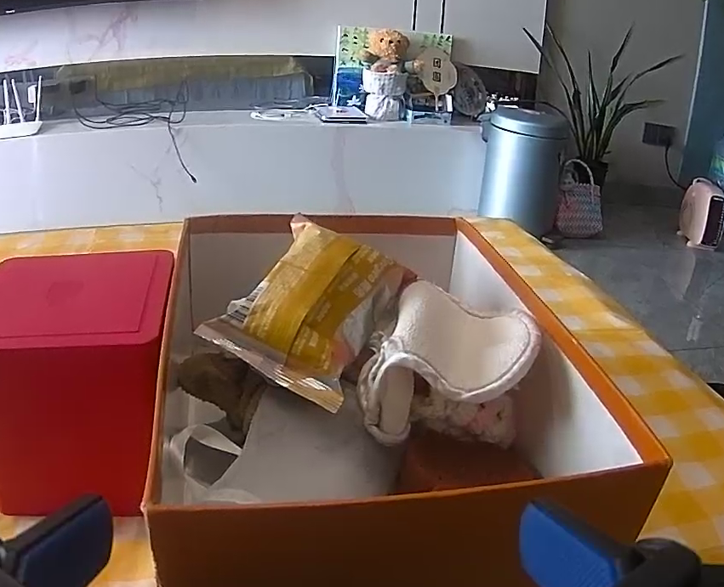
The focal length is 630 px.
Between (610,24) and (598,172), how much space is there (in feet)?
2.000

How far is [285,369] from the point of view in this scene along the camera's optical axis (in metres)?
0.341

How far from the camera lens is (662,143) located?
2437mm

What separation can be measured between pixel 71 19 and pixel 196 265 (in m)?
1.766

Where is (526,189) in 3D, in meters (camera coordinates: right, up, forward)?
(0.495, 0.320, 1.870)

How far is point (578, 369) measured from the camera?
12.91 inches

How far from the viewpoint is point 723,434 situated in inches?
17.58

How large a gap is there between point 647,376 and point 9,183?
182.9cm

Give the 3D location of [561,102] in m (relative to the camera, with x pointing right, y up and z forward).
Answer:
(0.751, 0.728, 2.252)

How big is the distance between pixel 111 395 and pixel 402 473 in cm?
16.2

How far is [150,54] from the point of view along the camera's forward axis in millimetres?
1893

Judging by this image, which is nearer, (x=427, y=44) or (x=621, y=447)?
(x=621, y=447)

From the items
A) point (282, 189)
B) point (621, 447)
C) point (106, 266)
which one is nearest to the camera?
point (621, 447)

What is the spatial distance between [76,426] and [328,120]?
1.732 metres

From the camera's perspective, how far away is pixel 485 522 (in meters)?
0.231

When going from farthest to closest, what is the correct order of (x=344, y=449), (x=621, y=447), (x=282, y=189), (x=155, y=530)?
(x=282, y=189) > (x=344, y=449) > (x=621, y=447) > (x=155, y=530)

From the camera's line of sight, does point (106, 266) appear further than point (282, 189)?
No

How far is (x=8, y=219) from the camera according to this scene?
5.771 feet

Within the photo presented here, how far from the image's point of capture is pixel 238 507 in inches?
8.05

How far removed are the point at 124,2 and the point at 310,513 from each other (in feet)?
6.324

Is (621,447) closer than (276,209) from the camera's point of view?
Yes

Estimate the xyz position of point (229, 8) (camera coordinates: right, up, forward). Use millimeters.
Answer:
(-410, 925, 1881)

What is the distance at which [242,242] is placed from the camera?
467mm
